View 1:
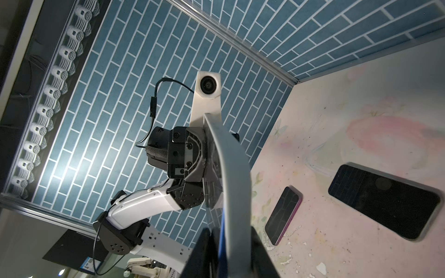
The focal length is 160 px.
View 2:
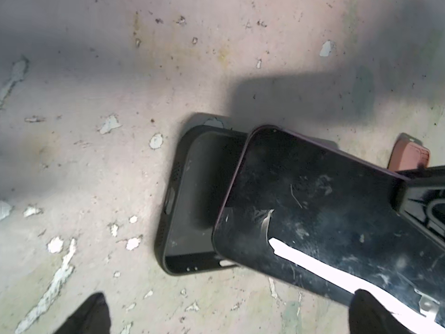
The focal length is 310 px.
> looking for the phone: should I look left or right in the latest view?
right
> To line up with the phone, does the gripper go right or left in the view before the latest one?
right
